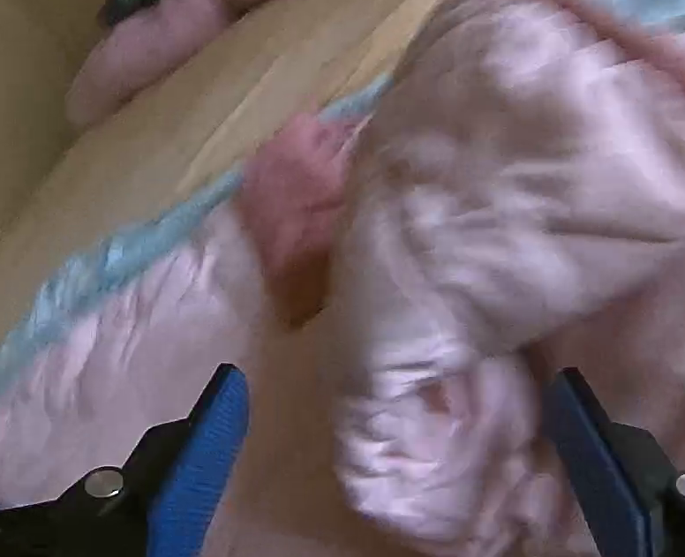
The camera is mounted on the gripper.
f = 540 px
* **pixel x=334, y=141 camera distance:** 32.0 centimetres
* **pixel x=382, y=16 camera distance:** 60.4 centimetres
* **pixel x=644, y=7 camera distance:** 28.6 centimetres
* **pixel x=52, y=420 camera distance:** 31.1 centimetres
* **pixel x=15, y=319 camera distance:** 65.3 centimetres
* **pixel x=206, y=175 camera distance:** 54.3 centimetres
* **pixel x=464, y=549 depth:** 12.3 centimetres
